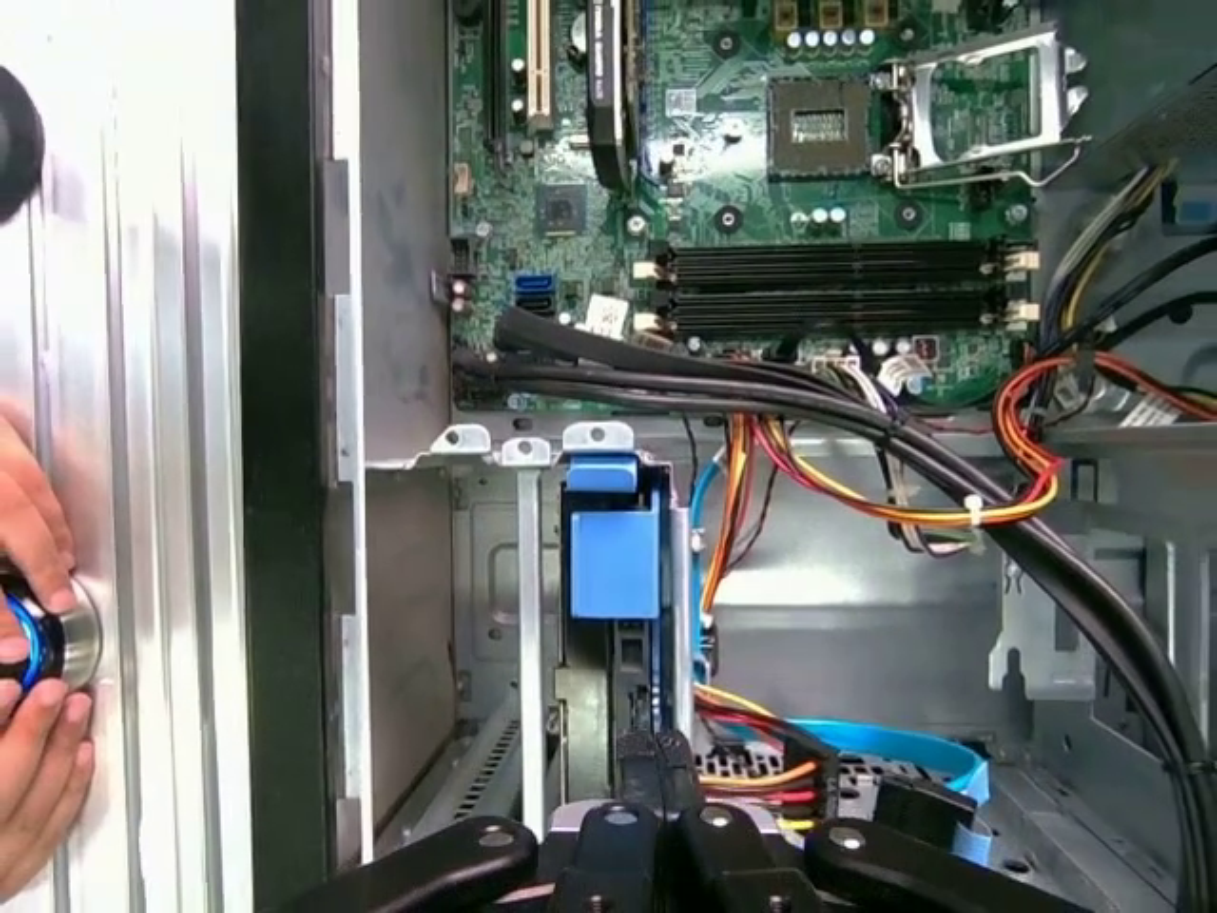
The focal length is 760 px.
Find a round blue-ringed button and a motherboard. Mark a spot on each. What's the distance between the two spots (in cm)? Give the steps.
Round blue-ringed button: at (46, 638), depth: about 34.2 cm
Motherboard: at (799, 174), depth: about 31.3 cm
Offset in the image plane: about 39.3 cm
Depth offset = 34.2 - 31.3 = 2.9 cm
Distance = sqrt(offset in the image plane^2 + depth offset^2) = sqrt(39.3^2 + 2.9^2) = 39.4 cm
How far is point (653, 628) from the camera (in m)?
0.19
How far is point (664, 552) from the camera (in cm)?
19.1
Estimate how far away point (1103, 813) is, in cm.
26.3
